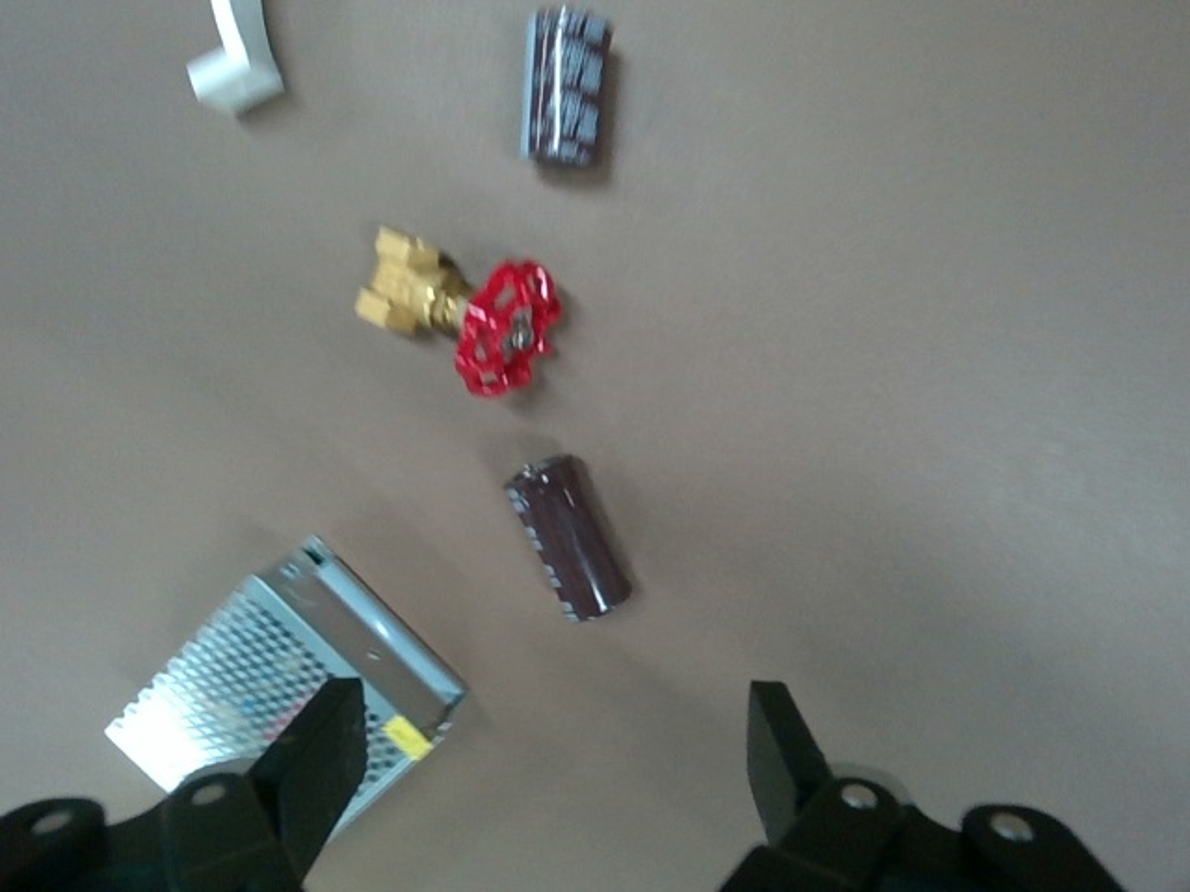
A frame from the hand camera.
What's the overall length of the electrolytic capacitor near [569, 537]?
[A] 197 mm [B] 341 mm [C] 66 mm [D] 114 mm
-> [C] 66 mm
